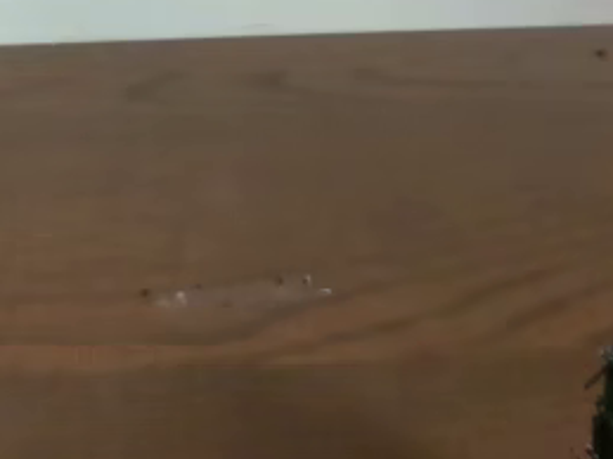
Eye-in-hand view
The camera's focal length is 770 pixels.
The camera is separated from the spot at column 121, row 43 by 56cm.
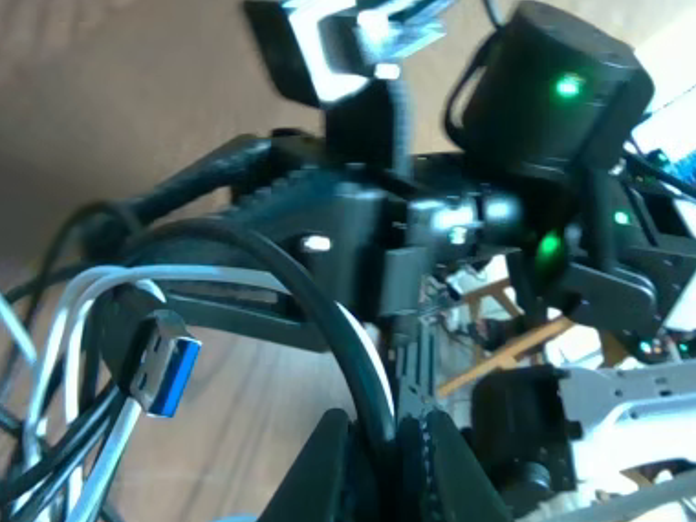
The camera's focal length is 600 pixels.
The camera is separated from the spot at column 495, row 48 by 24cm.
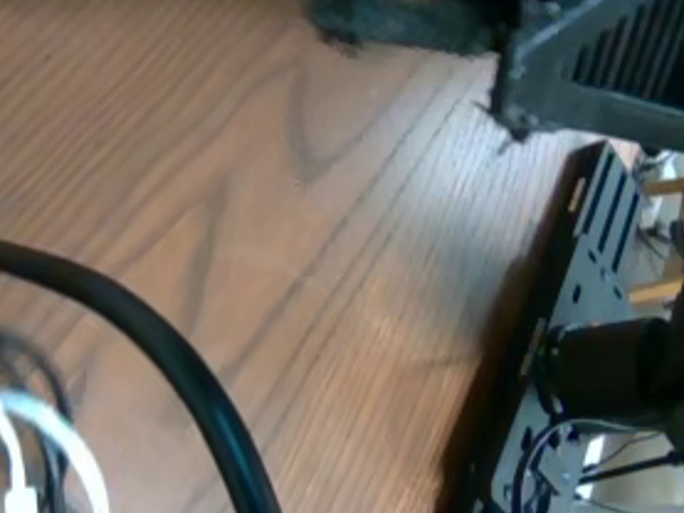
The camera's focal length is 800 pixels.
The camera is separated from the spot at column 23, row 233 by 30cm.
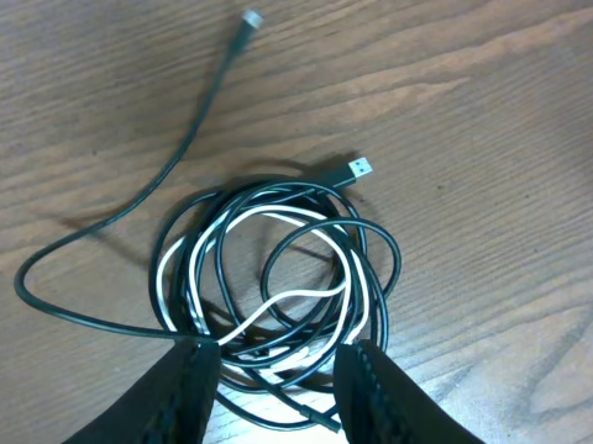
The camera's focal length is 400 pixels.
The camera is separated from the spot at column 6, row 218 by 25cm.
